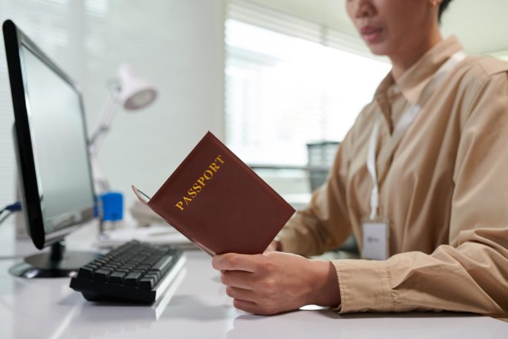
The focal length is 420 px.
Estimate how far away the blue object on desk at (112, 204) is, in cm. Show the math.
Edges: (111, 191), (111, 221)
Real span ≈ 11.0 cm
Span in pixels = 221 − 191 = 30 px
Depth = focal length × real span / span in pixels = 420 × 11.0 / 30 = 154.0 cm
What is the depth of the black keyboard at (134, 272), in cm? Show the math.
Edges: (70, 287), (185, 258)
Real span ≈ 17.4 cm
Span in pixels = √((185 − 70)² + (287 − 258)²) = 119 px
Depth = focal length × real span / span in pixels = 420 × 17.4 / 119 = 61.4 cm
